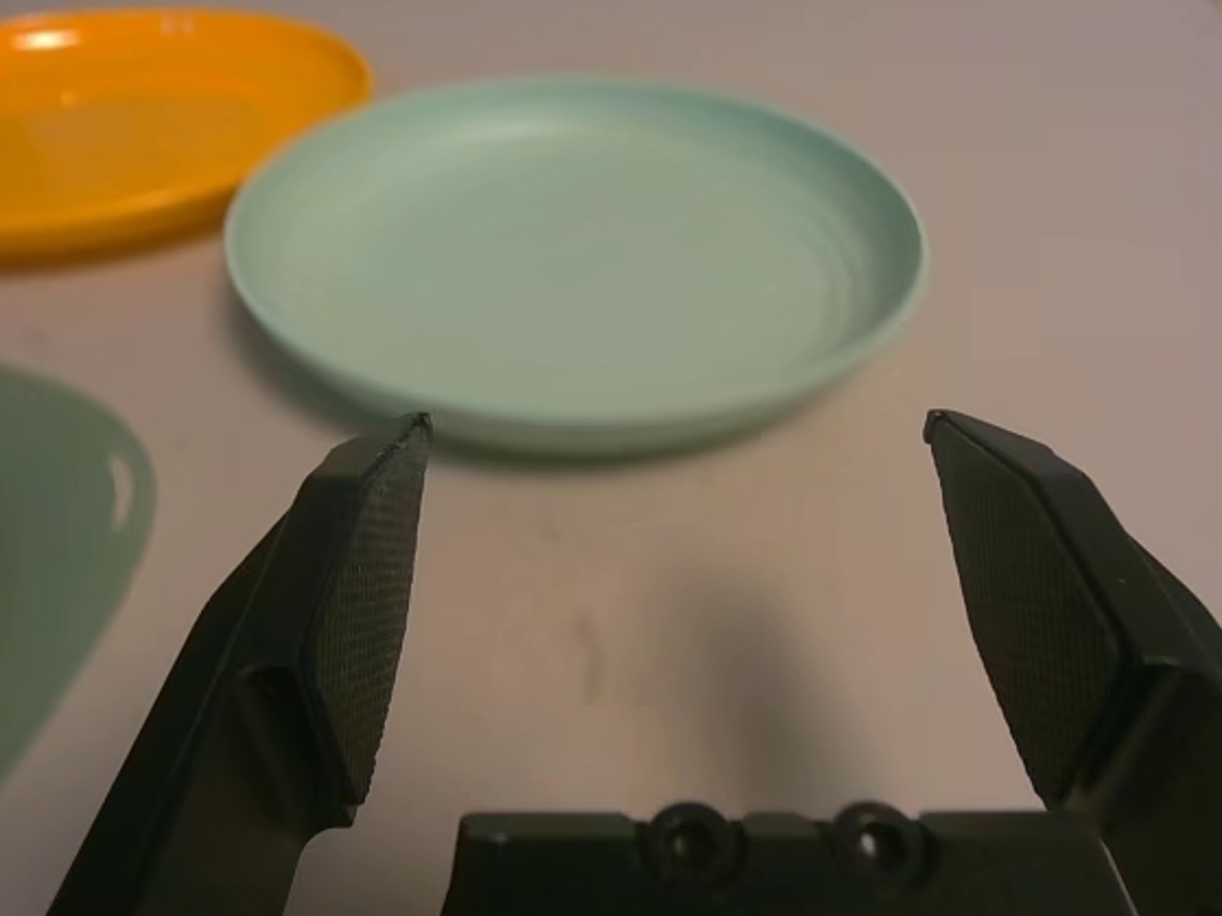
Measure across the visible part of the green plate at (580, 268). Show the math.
Actual size ≈ 17.6 cm
Edges: (223, 249), (917, 286)
Size in pixels = √((917 - 223)² + (286 - 249)²) = 695 px
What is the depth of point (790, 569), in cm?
18.1
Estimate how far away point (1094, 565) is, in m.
0.09
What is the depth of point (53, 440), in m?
0.19
